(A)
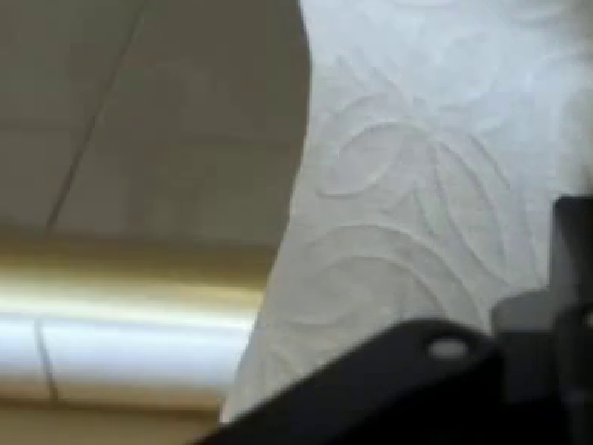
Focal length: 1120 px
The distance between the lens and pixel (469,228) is 7 in.
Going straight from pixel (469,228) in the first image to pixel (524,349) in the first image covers 2 in.
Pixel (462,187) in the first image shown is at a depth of 7 in.
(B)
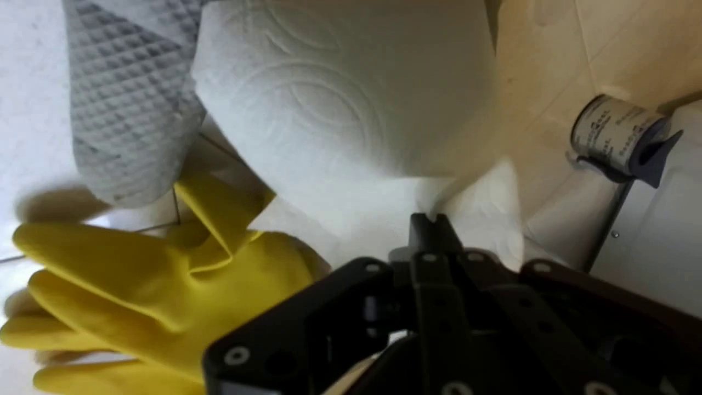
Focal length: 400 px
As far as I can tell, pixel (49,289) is 7 in from the camera.
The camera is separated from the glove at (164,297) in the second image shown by 8 in.
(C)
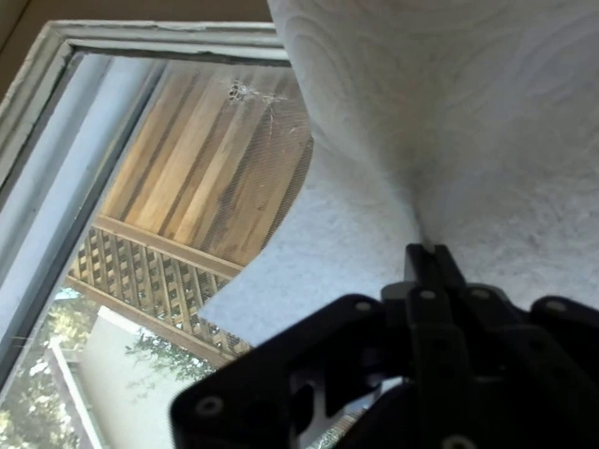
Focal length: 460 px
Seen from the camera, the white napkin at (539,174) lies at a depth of 6 in.
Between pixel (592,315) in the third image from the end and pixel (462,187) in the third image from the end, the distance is 2 in.
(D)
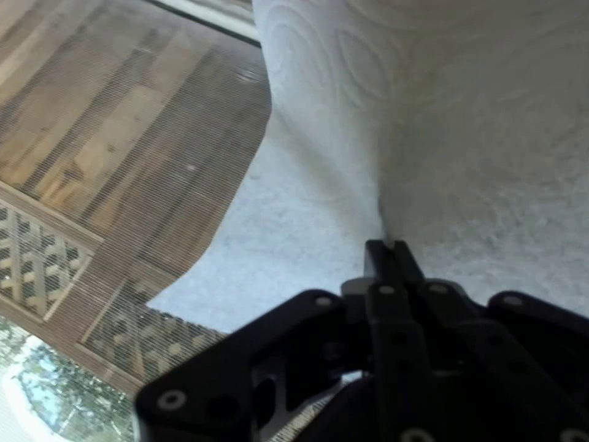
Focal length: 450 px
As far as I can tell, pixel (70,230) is 69 in from the camera.
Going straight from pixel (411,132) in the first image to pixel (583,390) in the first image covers 3 in.
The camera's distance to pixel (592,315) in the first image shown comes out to 5 in.
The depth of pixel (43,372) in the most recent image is 63 in.
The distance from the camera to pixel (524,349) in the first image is 5 in.
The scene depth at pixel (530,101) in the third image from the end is 12 in.
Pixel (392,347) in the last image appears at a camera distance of 4 in.
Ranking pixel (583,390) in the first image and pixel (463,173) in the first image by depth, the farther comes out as pixel (463,173) in the first image.
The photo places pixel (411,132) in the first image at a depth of 7 in.
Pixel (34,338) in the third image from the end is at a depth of 7 in.
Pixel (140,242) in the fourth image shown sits 66 in from the camera.
